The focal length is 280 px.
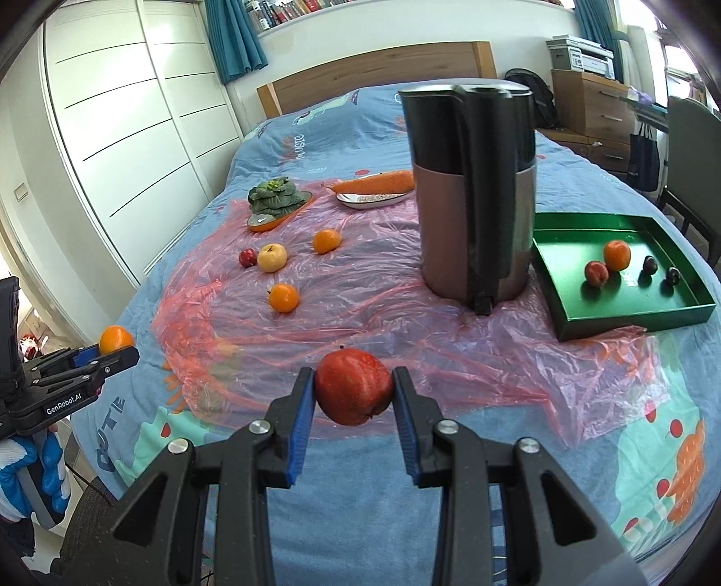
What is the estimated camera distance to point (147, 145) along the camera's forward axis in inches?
35.89

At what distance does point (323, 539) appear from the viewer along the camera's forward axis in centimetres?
16.3

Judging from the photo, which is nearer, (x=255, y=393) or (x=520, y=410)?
(x=520, y=410)

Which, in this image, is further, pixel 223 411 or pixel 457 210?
pixel 223 411

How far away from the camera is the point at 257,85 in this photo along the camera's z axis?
4.712ft

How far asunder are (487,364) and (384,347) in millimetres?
105

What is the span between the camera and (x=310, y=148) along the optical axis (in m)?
1.102

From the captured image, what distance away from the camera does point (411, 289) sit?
1.110 feet

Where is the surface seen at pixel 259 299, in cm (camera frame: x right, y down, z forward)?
(-14.1, -0.5, 40.7)

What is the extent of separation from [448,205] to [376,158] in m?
0.669

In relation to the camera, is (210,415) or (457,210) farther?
(210,415)

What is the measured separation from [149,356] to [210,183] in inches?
54.88

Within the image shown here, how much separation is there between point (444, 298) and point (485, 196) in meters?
0.170

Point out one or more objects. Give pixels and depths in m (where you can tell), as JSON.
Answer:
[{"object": "green tray", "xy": [631, 316]}, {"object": "tall copper-and-black kettle", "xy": [473, 199]}, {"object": "red apple", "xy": [353, 386], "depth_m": 0.106}, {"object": "red fruit", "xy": [596, 274]}]

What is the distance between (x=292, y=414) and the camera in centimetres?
8.7

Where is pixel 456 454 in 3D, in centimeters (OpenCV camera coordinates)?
(2.9, 4.2, 6.6)

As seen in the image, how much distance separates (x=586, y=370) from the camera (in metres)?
0.178

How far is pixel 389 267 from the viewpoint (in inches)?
14.70
